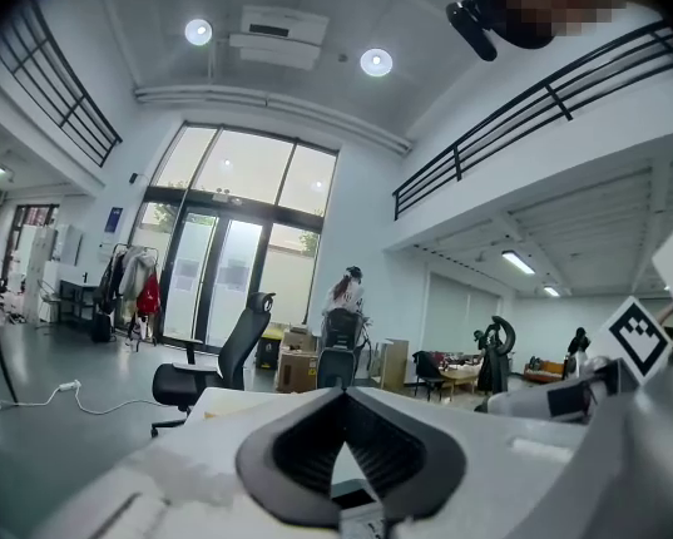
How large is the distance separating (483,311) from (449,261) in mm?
1896

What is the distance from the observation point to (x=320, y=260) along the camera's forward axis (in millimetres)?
2997

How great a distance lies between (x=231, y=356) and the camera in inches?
42.60

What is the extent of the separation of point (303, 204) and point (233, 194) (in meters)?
1.25

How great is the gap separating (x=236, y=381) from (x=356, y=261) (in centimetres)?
253.0

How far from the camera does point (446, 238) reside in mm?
2884

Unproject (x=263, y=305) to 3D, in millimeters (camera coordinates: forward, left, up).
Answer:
(1212, 492, -236)

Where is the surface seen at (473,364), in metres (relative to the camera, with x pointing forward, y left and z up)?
(3.647, -3.350, -2.233)

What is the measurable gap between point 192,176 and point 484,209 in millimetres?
4445

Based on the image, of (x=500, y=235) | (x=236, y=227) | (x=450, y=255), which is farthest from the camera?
(x=450, y=255)

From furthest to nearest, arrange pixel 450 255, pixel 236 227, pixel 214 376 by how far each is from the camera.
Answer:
1. pixel 450 255
2. pixel 236 227
3. pixel 214 376

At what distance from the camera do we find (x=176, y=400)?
2.145 ft

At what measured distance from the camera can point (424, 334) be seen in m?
3.41

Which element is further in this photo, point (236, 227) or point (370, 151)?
point (370, 151)

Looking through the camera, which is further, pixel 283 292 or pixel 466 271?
pixel 466 271

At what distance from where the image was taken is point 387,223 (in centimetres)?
345.7

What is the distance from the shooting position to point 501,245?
2.51m

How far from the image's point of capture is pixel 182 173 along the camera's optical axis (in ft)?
9.28

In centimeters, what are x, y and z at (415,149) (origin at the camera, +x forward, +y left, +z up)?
(330.8, -153.2, 239.5)

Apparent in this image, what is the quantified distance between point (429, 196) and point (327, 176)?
1942 millimetres

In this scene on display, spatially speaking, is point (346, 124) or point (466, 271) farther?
point (466, 271)

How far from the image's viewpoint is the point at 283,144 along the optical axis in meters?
3.46

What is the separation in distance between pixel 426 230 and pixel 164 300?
4.10m
